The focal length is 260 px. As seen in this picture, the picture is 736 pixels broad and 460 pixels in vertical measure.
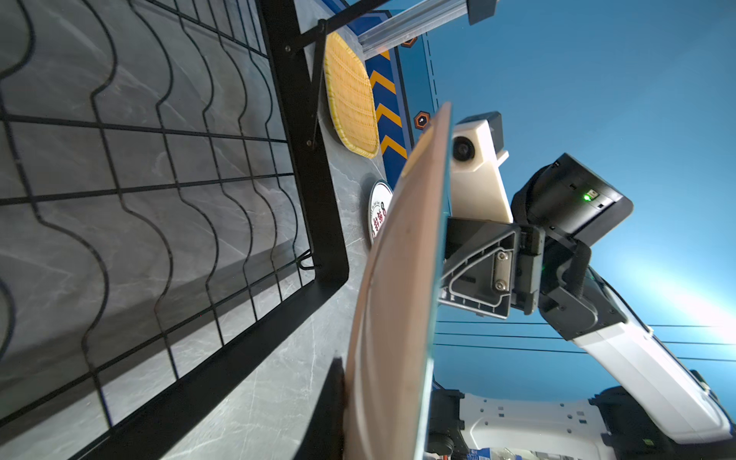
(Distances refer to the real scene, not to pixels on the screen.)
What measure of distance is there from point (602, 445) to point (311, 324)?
41.2 centimetres

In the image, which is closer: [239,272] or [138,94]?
[138,94]

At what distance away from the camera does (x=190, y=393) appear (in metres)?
0.16

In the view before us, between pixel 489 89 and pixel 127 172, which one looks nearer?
pixel 127 172

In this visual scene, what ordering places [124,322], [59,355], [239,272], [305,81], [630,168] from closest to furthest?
[59,355]
[124,322]
[239,272]
[305,81]
[630,168]

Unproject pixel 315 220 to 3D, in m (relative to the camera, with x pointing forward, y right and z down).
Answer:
(0.313, -0.054, -0.006)

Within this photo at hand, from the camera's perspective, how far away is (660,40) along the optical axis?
492 mm

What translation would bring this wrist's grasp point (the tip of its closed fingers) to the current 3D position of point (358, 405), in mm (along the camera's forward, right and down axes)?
(-34, 0, -11)

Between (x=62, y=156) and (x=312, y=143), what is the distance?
191 mm

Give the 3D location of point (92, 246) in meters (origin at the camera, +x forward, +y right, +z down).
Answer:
(0.160, -0.166, 0.012)

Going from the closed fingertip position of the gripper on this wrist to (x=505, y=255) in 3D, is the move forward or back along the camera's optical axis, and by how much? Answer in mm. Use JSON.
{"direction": "forward", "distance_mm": 93}

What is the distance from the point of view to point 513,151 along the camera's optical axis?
2.040 feet

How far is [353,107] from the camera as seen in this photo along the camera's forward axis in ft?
1.73

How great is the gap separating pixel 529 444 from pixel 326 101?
59.3cm

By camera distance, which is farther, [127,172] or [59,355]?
[127,172]

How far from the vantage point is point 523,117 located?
601 mm

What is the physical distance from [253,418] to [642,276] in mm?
799

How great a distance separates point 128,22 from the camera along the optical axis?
7.41 inches

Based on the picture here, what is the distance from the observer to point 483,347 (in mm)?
739

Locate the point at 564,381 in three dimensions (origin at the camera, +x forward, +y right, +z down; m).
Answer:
(0.667, 0.531, 0.379)

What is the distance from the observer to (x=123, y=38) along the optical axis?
7.26 inches

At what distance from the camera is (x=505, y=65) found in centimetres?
59.6

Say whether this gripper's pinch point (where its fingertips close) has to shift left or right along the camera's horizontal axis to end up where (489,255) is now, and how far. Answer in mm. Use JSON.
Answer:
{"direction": "right", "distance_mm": 95}

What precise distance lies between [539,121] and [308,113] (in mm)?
569

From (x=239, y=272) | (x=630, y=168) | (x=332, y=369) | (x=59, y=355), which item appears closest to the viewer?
(x=332, y=369)

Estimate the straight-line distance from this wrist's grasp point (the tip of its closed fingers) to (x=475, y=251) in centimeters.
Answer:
11.7

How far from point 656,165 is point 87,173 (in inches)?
34.07
